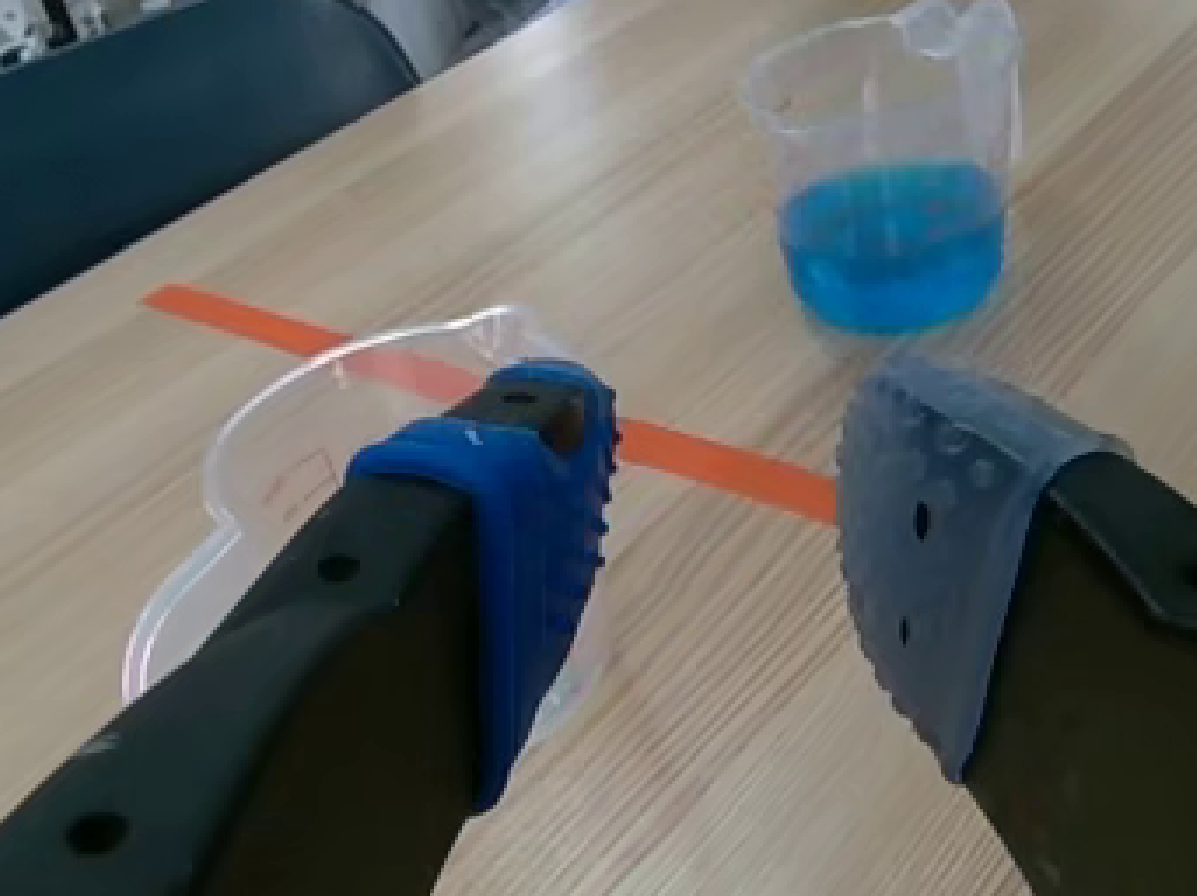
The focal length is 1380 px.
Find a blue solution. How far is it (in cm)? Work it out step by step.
Pixel: (890, 250)
Edges: (782, 246), (1002, 246)
Size in pixels = 1002 - 782 = 220 px
Physical size ≈ 7.5 cm
Depth = focal length * physical size / size in pixels = 1380 * 7.5 / 220 = 47.0 cm
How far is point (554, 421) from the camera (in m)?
0.12
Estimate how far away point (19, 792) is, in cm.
37.7
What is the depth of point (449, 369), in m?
0.37
